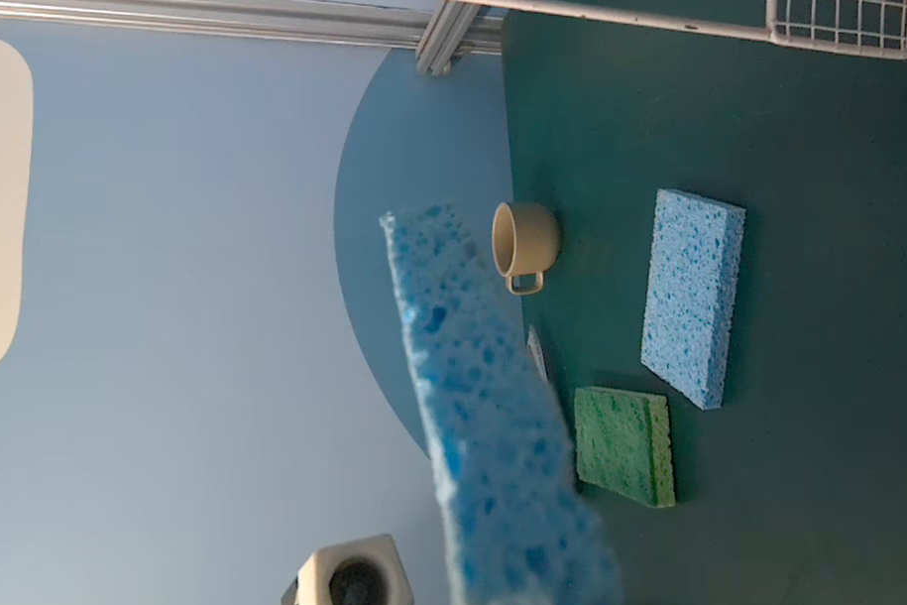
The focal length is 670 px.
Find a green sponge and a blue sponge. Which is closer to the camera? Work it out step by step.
Green sponge: pixel (622, 424), depth ≈ 49.8 cm
Blue sponge: pixel (695, 226), depth ≈ 42.3 cm
Compare the depths: 42.3 < 49.8
Answer: blue sponge
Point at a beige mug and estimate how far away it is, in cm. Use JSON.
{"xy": [522, 222], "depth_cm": 63.2}
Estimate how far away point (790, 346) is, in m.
0.37
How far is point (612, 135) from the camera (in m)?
0.55
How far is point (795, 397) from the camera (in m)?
0.36
